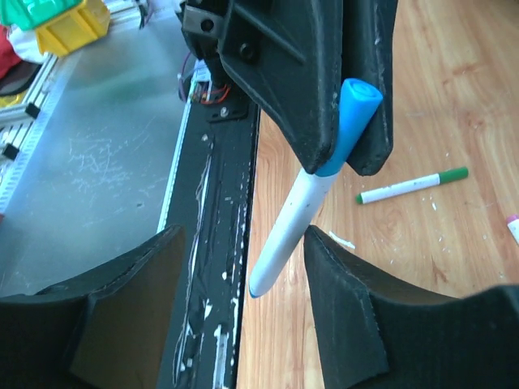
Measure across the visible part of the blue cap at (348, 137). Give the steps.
Real size ≈ 2.9 cm
Edges: (338, 171), (365, 83)
Size in the image = √((365 − 338)² + (171 − 83)²) = 92 px
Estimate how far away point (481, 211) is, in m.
0.326
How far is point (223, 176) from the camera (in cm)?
44.9
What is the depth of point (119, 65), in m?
0.679
